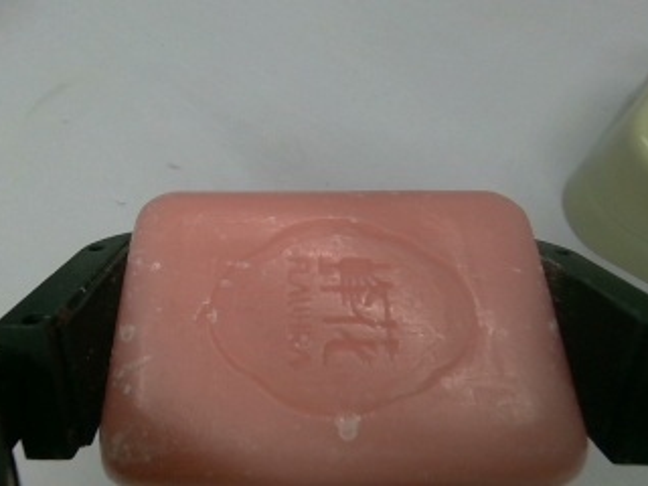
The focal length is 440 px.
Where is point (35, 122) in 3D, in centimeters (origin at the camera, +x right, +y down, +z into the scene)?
(-11.6, -4.8, 16.6)

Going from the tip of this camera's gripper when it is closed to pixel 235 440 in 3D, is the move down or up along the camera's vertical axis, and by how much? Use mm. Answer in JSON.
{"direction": "down", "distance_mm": 21}

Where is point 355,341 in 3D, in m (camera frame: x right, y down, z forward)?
(0.005, 0.015, 0.068)

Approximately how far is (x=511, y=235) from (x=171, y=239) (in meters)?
0.059

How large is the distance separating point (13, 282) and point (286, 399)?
0.388 ft

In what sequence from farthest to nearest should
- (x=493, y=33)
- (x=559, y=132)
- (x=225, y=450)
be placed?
(x=493, y=33)
(x=559, y=132)
(x=225, y=450)

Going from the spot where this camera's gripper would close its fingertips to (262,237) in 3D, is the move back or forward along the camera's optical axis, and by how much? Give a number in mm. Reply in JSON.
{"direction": "back", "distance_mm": 37}

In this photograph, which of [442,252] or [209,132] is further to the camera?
[209,132]

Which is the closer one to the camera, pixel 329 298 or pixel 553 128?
pixel 329 298

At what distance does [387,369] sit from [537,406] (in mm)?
22

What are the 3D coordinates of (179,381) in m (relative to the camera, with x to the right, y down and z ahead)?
(-0.022, 0.021, 0.064)

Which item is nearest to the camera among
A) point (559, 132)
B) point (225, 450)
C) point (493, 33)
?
point (225, 450)

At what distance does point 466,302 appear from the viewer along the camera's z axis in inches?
2.86

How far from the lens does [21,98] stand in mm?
173

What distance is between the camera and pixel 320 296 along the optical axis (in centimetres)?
7.1

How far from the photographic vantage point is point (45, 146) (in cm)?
16.0

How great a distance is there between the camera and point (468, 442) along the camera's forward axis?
0.207ft

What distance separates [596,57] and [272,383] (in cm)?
18.4

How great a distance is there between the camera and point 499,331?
71 mm

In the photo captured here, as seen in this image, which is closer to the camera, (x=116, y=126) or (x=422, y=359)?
(x=422, y=359)

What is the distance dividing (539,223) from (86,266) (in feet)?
0.422

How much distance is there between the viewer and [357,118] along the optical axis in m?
0.164

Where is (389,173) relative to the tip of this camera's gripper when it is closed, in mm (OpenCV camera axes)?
(23, -30, 39)

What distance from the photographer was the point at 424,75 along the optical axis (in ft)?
0.570

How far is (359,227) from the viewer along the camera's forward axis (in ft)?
0.252

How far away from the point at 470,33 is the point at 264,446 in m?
0.182

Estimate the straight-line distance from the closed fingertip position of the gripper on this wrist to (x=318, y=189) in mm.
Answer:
44
